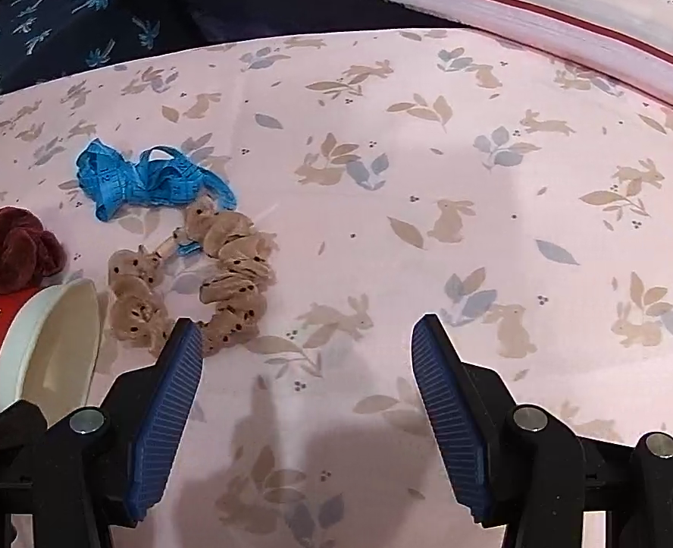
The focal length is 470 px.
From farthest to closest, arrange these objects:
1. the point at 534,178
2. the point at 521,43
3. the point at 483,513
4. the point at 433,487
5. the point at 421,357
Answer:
the point at 521,43, the point at 534,178, the point at 433,487, the point at 421,357, the point at 483,513

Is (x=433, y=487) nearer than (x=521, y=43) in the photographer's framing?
Yes

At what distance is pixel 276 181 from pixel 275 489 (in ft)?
0.471

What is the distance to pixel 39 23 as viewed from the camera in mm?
480

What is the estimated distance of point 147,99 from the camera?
0.277 metres

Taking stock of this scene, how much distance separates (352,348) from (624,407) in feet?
0.364

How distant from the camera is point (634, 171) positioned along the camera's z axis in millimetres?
201

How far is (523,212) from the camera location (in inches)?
7.89

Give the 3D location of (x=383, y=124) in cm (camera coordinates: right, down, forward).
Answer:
(2.5, -7.7, 23.7)

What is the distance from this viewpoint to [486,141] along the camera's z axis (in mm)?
224

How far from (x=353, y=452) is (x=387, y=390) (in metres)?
0.026

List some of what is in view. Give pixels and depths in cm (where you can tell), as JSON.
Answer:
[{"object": "tan scrunchie", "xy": [191, 283], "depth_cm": 20.6}, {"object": "ribbon", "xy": [145, 177], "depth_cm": 22.0}, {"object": "red scrunchie", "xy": [1, 252]}, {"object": "cup", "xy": [1, 356], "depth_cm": 14.7}]

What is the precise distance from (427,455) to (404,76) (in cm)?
20.4

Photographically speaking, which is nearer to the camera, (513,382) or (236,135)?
(513,382)

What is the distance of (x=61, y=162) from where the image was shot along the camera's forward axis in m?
0.264

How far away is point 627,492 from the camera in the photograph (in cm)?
6.9

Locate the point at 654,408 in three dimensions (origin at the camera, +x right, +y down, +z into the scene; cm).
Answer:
(12.3, 5.6, 14.7)

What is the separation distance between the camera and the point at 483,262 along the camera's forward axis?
19.1 centimetres
